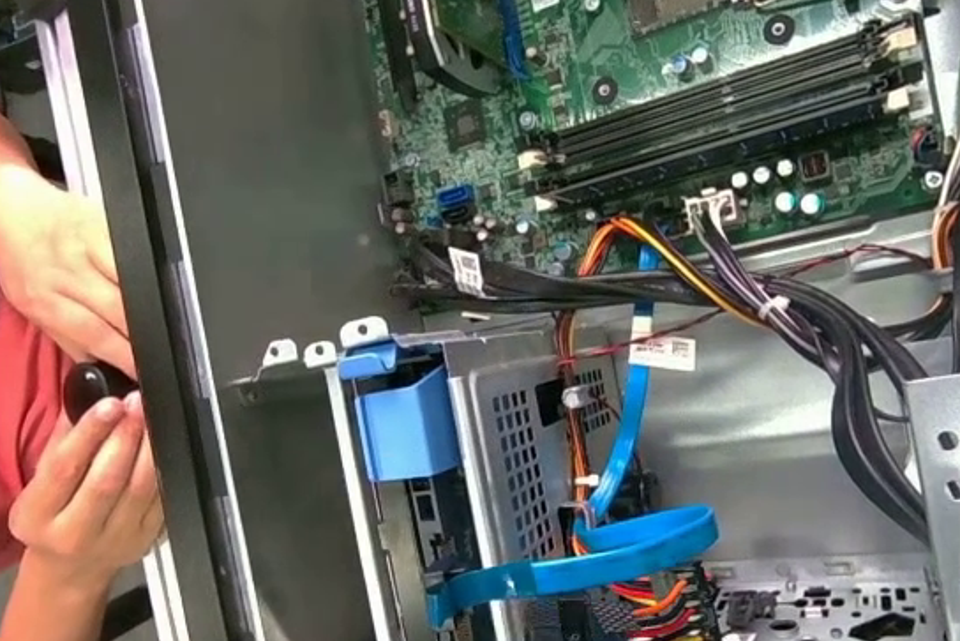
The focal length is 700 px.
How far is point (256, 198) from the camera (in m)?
0.264
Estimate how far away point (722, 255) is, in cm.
24.8
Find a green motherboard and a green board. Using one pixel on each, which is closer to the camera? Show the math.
Green motherboard: pixel (662, 41), depth ≈ 30.0 cm
Green board: pixel (457, 138), depth ≈ 34.5 cm
Depths: 30.0 < 34.5
Closer: green motherboard
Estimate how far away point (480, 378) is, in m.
0.218
